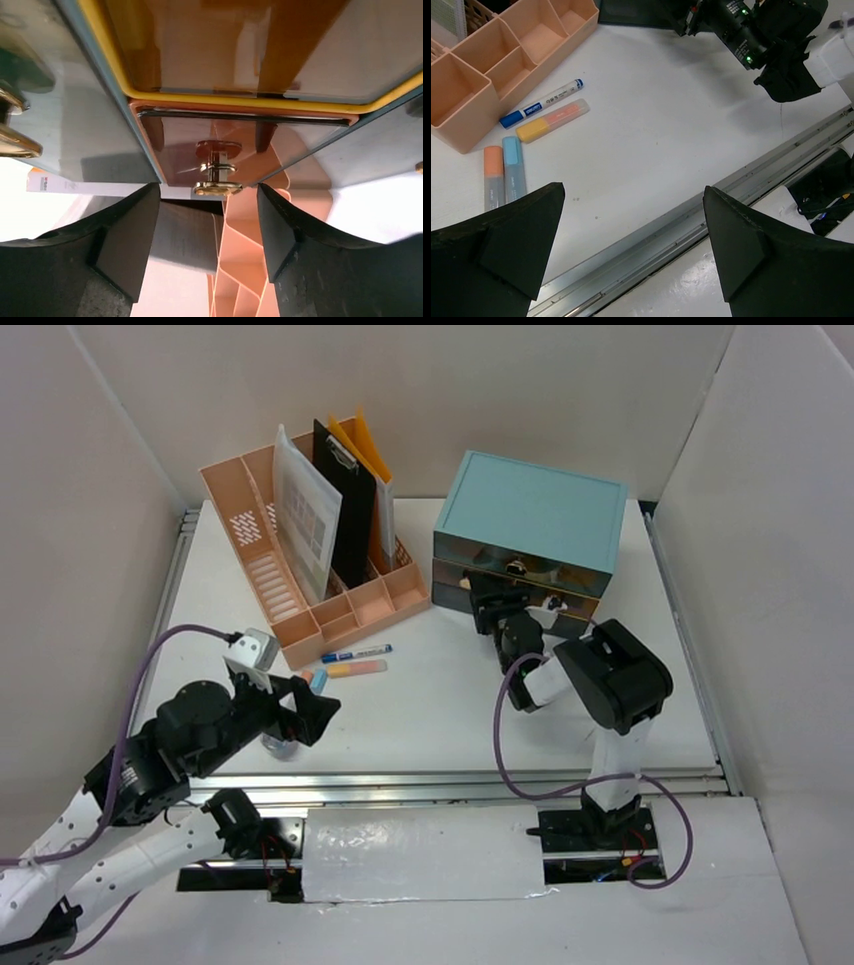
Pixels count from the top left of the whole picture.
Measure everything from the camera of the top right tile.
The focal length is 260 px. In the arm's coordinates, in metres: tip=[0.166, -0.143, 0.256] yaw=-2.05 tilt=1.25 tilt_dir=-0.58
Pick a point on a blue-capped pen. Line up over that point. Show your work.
Blue-capped pen: pixel (543, 104)
Going straight down, the gripper lands at: (587, 230)
Error right in the picture ~ -0.084 m
Error up in the picture ~ 0.185 m
Picture right, in the arm's axes = (cos(yaw), sin(yaw)) = (cos(-2.05), sin(-2.05)) = (-0.461, -0.887)
Picture up, in the arm's axes = (-sin(yaw), cos(yaw)) = (0.887, -0.461)
Move = error right * picture right + error up * picture up = -0.084 * (-0.461, -0.887) + 0.185 * (0.887, -0.461) = (0.203, -0.011) m
Goal = tip + move = (0.166, -0.143) + (0.203, -0.011) = (0.369, -0.154) m
Length of the move = sqrt(0.203**2 + (-0.011)**2) = 0.203 m
Lined up before the move (within 0.02 m)? 0.203 >= 0.02, so no
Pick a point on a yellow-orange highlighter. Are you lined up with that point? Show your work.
Yellow-orange highlighter: pixel (553, 120)
Going straight down, the gripper lands at: (587, 230)
Error right in the picture ~ -0.065 m
Error up in the picture ~ 0.158 m
Picture right, in the arm's axes = (cos(yaw), sin(yaw)) = (cos(-2.05), sin(-2.05)) = (-0.461, -0.887)
Picture up, in the arm's axes = (-sin(yaw), cos(yaw)) = (0.887, -0.461)
Move = error right * picture right + error up * picture up = -0.065 * (-0.461, -0.887) + 0.158 * (0.887, -0.461) = (0.170, -0.015) m
Goal = tip + move = (0.166, -0.143) + (0.170, -0.015) = (0.336, -0.158) m
Length of the move = sqrt(0.170**2 + (-0.015)**2) = 0.171 m
Lined up (within 0.02 m)? 0.171 >= 0.02, so no
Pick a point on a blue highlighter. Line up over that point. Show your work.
Blue highlighter: pixel (514, 170)
Going straight down, the gripper lands at: (587, 230)
Error right in the picture ~ -0.109 m
Error up in the picture ~ 0.074 m
Picture right, in the arm's axes = (cos(yaw), sin(yaw)) = (cos(-2.05), sin(-2.05)) = (-0.461, -0.887)
Picture up, in the arm's axes = (-sin(yaw), cos(yaw)) = (0.887, -0.461)
Move = error right * picture right + error up * picture up = -0.109 * (-0.461, -0.887) + 0.074 * (0.887, -0.461) = (0.116, 0.063) m
Goal = tip + move = (0.166, -0.143) + (0.116, 0.063) = (0.282, -0.080) m
Length of the move = sqrt(0.116**2 + 0.063**2) = 0.132 m
Lined up before the move (within 0.02 m)? 0.132 >= 0.02, so no
